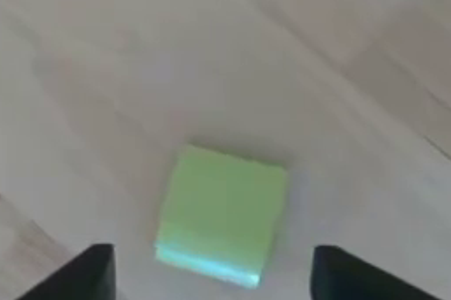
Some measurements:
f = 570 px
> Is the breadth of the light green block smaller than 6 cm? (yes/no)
Yes
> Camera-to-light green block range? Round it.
16 cm
